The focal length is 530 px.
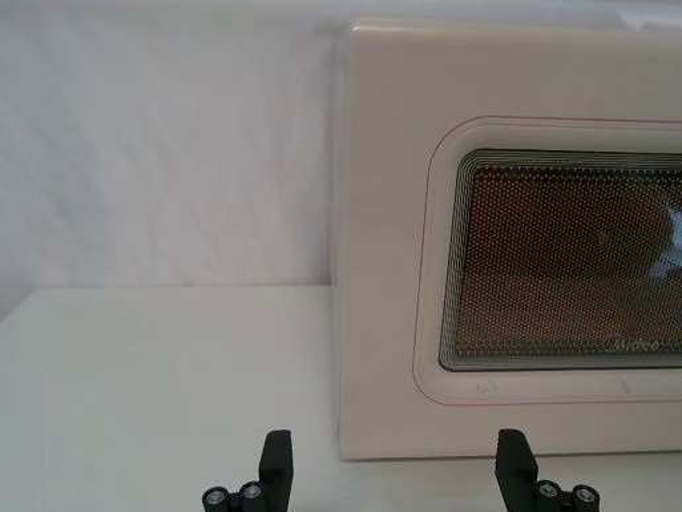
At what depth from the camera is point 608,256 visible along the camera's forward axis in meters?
0.270

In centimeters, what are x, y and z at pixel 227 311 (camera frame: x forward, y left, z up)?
(51.5, 10.9, -5.4)

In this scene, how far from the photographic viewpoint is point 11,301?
0.549 m

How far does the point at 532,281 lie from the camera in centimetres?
27.3

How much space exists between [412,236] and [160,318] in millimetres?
323

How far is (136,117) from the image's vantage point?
500mm

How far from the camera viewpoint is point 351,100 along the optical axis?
23.1cm

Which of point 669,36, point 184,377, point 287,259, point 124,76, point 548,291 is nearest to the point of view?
point 669,36

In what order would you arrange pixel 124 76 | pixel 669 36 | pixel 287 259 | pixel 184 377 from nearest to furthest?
pixel 669 36
pixel 184 377
pixel 124 76
pixel 287 259

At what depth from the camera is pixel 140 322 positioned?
1.601 feet

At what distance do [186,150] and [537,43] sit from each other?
375 mm

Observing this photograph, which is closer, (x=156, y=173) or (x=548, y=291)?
(x=548, y=291)

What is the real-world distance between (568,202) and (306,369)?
258mm

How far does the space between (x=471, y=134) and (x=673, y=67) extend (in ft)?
0.309

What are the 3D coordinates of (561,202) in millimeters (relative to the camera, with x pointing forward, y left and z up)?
(256, -109, 26)

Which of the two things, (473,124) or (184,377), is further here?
(184,377)

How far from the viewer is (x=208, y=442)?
35.6cm

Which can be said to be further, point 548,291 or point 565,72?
point 548,291

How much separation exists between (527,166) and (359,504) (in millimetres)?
216

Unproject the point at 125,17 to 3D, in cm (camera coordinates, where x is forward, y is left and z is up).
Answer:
(46.6, 18.6, 20.6)

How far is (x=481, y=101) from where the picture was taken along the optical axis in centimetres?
23.2

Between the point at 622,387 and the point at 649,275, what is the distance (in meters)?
0.069

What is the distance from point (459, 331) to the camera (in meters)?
0.282
